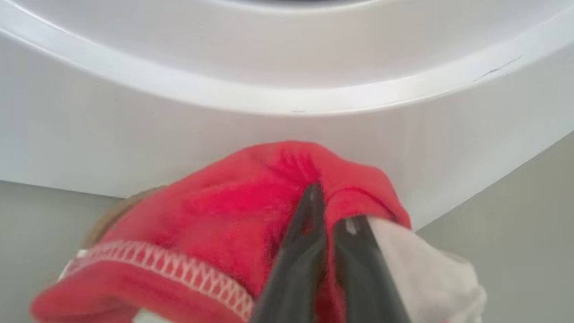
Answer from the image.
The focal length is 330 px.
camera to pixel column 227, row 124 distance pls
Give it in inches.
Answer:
~10.8 inches
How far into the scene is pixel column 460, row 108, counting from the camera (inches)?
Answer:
~8.6 inches
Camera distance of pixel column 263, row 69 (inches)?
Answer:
~9.9 inches
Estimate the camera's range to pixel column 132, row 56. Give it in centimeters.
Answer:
~25.6 centimeters
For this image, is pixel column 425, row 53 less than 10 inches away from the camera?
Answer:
yes
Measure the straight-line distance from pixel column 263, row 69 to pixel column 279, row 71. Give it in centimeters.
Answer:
~1.2 centimeters
